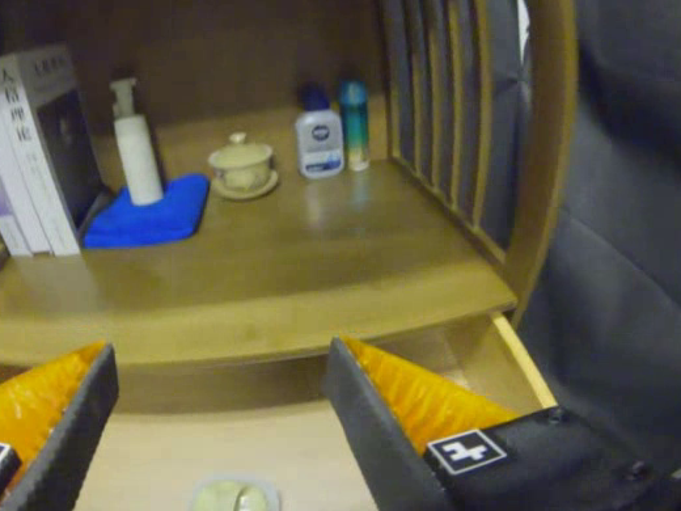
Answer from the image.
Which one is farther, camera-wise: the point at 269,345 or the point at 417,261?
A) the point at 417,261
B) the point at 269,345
A
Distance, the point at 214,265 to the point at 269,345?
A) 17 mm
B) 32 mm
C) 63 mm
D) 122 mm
D
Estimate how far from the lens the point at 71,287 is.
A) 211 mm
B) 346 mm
B
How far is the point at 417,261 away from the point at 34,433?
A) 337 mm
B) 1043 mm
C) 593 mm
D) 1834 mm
A
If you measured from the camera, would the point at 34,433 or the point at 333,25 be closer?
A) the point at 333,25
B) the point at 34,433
B
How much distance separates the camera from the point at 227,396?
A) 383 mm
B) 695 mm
A
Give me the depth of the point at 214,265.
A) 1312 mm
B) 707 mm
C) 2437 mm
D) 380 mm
D
